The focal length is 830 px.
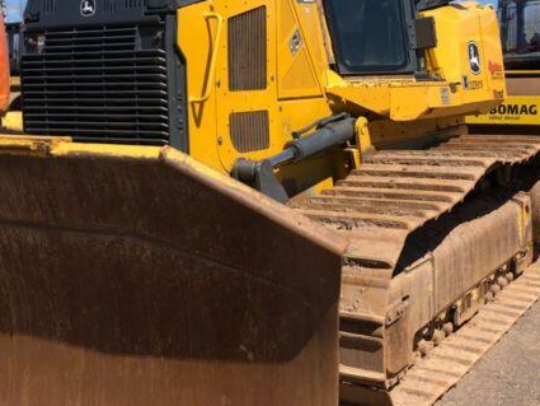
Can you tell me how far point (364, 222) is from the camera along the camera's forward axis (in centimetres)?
389

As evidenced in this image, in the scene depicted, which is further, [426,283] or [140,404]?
[426,283]

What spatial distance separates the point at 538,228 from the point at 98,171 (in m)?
5.08

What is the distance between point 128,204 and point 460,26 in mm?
3795

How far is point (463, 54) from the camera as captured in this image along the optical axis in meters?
5.74

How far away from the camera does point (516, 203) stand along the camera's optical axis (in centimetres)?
610

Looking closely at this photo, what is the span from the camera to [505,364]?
15.5ft

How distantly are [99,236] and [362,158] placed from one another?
2516mm

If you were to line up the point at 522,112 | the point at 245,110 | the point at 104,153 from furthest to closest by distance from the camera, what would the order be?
the point at 522,112 → the point at 245,110 → the point at 104,153

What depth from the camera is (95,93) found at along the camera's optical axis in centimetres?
391

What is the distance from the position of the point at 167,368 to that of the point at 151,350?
0.08 m

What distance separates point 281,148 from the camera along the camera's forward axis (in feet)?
14.7

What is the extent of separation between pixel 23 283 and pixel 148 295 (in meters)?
0.54

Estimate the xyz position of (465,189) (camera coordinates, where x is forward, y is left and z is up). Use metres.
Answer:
(4.38, -1.04, 0.08)

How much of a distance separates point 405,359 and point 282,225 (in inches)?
73.0

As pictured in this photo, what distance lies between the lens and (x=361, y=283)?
11.6 ft

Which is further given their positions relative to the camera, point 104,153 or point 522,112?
point 522,112

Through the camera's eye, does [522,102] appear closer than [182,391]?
No

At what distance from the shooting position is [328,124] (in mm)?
4705

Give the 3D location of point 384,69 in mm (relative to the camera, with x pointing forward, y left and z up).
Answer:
(5115, -713, 832)

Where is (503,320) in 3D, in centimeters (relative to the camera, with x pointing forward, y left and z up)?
(529, -149, -74)

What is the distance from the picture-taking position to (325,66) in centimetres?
478

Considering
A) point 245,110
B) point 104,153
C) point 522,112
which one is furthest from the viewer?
point 522,112
